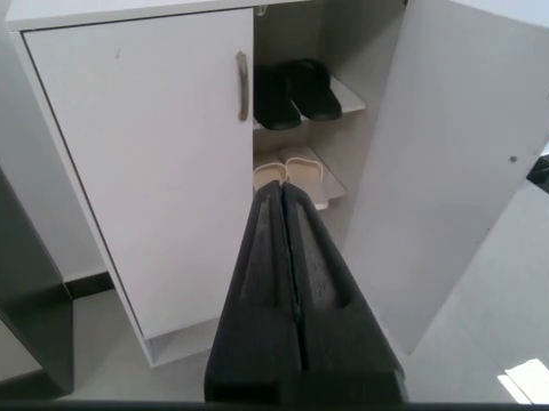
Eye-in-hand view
[INFO] estimated 3D distance, point 225,89 to point 36,242: 57.7 cm
[INFO] point 188,265 depth from viewpoint: 64.7 cm
[INFO] depth to point 225,89: 47.2 cm
[INFO] camera depth of point 260,122: 62.3 cm
